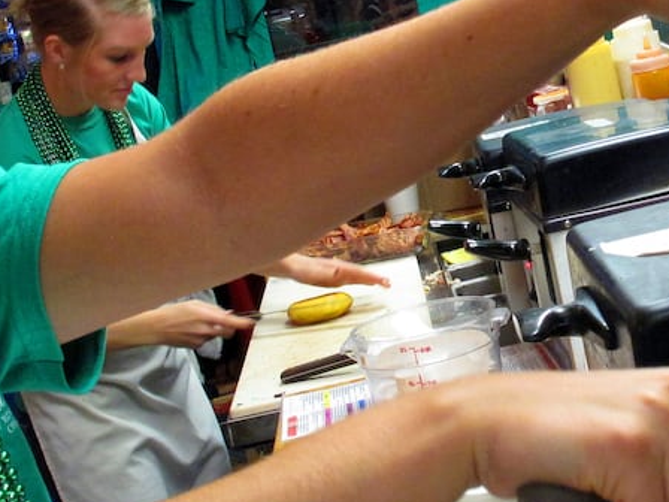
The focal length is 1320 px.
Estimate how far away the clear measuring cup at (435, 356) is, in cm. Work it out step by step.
Edge pixels: (354, 358), (504, 318)
Actual size ≈ 22.2 cm
Size in the image = sqrt((504 - 354)^2 + (358 - 318)^2) = 155 px
Distance = focal length * actual size / size in the image = 1320 * 22.2 / 155 = 189.1 cm
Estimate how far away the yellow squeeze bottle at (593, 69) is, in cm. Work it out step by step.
Edge pixels: (597, 39), (615, 103)
Actual size ≈ 21.2 cm
Size in the image = sqrt((615 - 597)^2 + (103 - 39)^2) = 66 px
Distance = focal length * actual size / size in the image = 1320 * 21.2 / 66 = 424.0 cm
